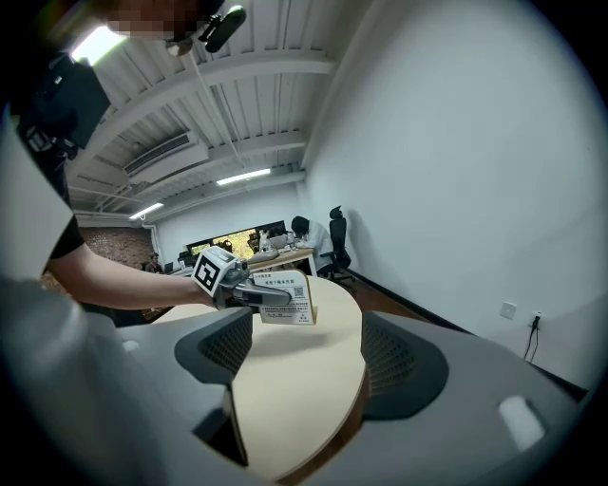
Query: Is the surface at (256, 193) more than 2 meters from where the picture was taken? Reply YES or NO.
Result: YES
Query: Range to the surface at (265, 171)?
Result: roughly 2.76 meters
Query: Can you see whether the surface at (213, 284) or the surface at (191, 196) is farther from the camera?
Result: the surface at (191, 196)
Query: Along the viewing direction, how far away is the surface at (202, 140)?
Result: roughly 1.86 meters
Query: Depth to the surface at (275, 159), please.
Result: roughly 3.47 meters
Query: Say the depth of the surface at (255, 243).
Result: roughly 3.83 meters
Query: Based on this photo, what's the distance between the surface at (191, 196) and the surface at (255, 243)?
Result: roughly 2.44 meters
